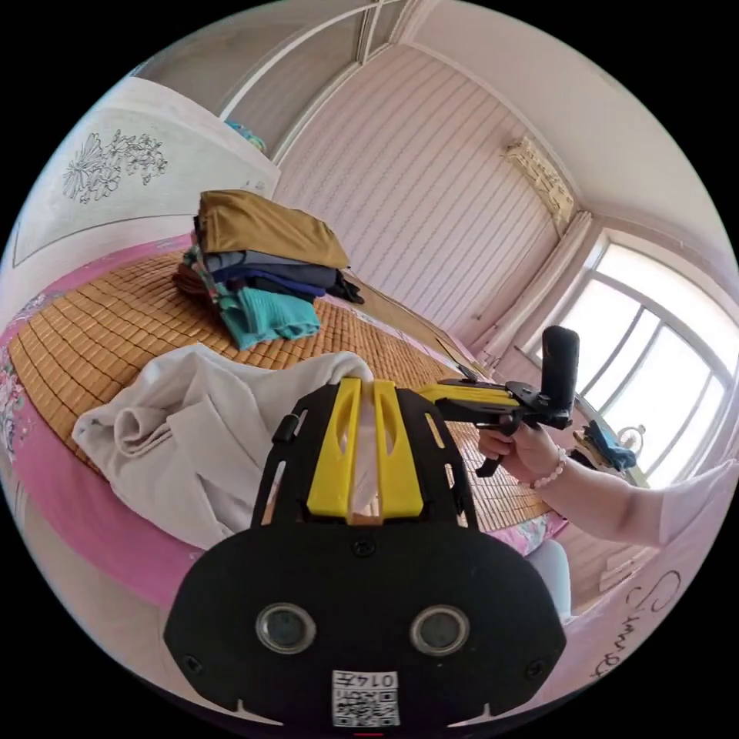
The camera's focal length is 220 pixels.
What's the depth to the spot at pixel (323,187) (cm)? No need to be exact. 146 centimetres from the camera.
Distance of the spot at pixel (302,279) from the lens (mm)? Somewhere near 486 millimetres.
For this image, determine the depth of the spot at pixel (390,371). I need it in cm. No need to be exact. Estimated at 76 centimetres.
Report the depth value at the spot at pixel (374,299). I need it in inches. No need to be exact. Roughly 64 inches from the viewpoint.
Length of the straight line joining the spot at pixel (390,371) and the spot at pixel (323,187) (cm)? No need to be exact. Just about 188 centimetres.
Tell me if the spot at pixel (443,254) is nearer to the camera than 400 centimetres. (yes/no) yes
